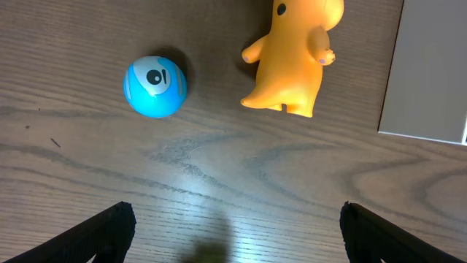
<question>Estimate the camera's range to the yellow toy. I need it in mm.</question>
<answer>206 mm</answer>
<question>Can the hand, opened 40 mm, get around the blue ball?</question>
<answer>Nope</answer>
